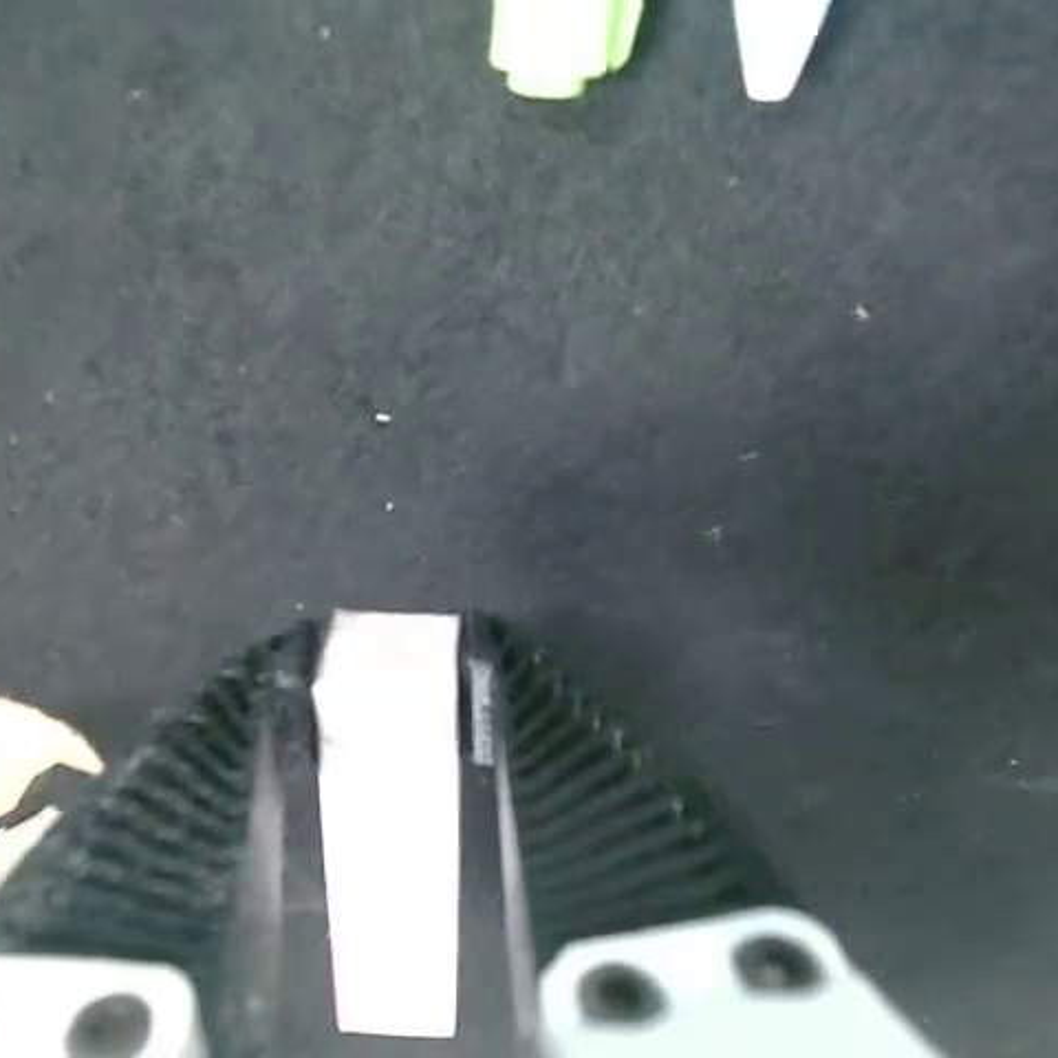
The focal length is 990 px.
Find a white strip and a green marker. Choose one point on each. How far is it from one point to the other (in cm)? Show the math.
White strip: pixel (389, 684), depth ~ 12.3 cm
Green marker: pixel (549, 45), depth ~ 10.0 cm
Difference across the image ~ 7.0 cm
Depth difference = 12.3 - 10.0 = 2.3 cm
Distance = sqrt(difference across the image**2 + depth difference**2) = sqrt(7.0**2 + 2.3**2) = 7.4 cm
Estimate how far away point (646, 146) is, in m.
0.113
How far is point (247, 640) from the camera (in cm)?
15.9
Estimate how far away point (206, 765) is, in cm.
10.3
